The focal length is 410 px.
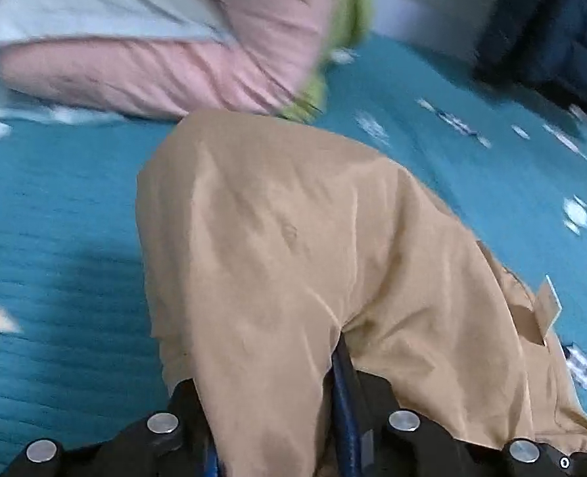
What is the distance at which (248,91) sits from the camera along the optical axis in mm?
491

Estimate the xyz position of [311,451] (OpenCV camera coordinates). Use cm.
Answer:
(0.4, 5.0, 8.5)

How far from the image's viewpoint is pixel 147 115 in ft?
1.62

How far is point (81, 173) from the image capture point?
409mm

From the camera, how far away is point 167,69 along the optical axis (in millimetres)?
456

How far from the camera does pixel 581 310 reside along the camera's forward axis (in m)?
0.50

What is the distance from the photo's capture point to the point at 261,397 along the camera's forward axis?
87mm

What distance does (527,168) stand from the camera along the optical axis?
746 mm

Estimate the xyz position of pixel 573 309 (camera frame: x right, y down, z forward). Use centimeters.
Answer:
(42.3, 10.4, 49.4)

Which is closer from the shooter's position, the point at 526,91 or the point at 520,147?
the point at 520,147

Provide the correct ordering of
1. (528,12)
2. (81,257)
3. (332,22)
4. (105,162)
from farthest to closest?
(528,12) → (332,22) → (105,162) → (81,257)

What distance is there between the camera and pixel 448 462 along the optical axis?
0.201 feet

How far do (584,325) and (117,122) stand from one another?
0.73m

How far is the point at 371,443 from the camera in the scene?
2.81 inches

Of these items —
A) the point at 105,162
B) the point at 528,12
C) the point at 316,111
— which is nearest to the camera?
the point at 105,162

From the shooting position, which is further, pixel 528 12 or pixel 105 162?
pixel 528 12

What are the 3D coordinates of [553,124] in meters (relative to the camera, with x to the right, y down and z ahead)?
(0.805, -0.354, 1.024)

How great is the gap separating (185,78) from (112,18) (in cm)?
12.6

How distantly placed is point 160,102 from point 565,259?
0.67 m

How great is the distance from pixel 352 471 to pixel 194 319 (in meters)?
0.05

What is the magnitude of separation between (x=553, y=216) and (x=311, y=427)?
752 millimetres

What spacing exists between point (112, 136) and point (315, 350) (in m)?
0.46
